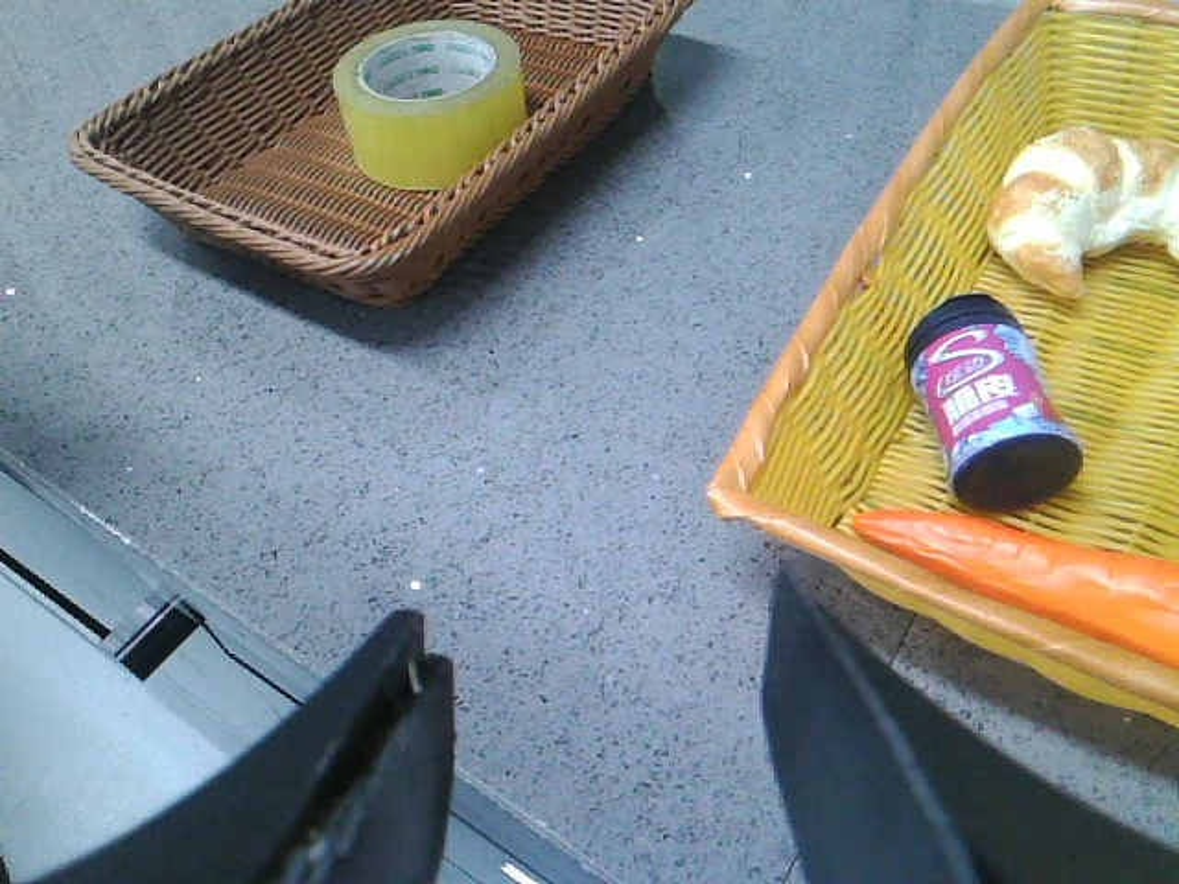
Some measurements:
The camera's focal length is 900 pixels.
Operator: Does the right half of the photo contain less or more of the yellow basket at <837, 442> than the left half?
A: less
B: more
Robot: B: more
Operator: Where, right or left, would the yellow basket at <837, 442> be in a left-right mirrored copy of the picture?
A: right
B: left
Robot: B: left
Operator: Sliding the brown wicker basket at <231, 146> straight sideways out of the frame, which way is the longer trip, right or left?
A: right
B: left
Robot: A: right
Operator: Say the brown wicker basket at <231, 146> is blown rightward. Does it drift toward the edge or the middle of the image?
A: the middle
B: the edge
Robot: A: the middle
